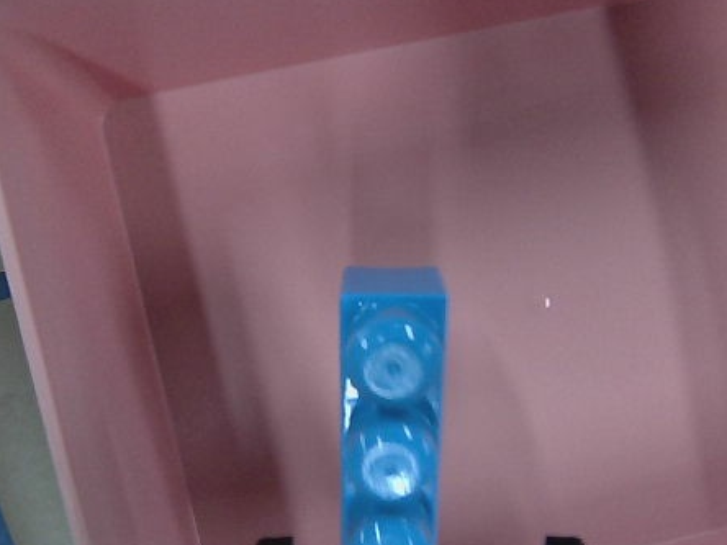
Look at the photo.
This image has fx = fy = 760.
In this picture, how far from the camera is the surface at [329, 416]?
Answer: approx. 29.8 cm
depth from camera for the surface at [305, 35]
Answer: approx. 27.1 cm
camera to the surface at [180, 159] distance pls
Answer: approx. 29.4 cm
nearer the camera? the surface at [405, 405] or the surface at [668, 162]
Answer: the surface at [405, 405]
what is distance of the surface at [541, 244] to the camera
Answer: approx. 30.6 cm
